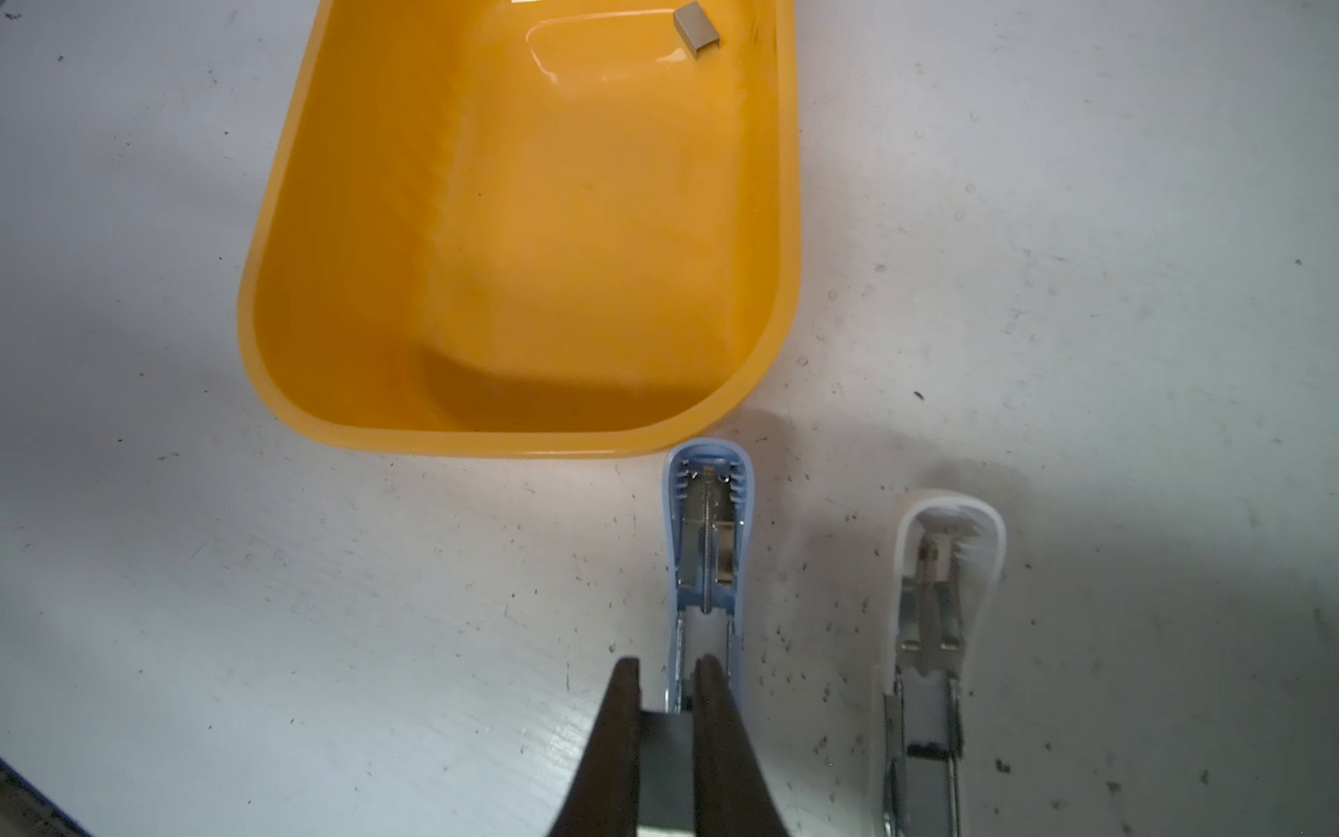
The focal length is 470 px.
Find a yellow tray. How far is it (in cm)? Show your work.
Pixel: (305, 217)
Edge pixels: (256, 229), (800, 229)
Size in the image = 800 - 256 = 544 px
Physical size ~ 16.1 cm
Depth = focal length * physical size / size in the image = 470 * 16.1 / 544 = 13.9 cm
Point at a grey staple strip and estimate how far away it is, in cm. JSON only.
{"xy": [664, 762], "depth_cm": 8.0}
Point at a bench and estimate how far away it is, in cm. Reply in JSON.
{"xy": [217, 580], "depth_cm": 18.9}
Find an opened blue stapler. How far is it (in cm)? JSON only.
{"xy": [706, 552], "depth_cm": 15.0}
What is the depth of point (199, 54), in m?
0.268
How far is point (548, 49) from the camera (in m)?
0.233
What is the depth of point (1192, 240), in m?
0.177
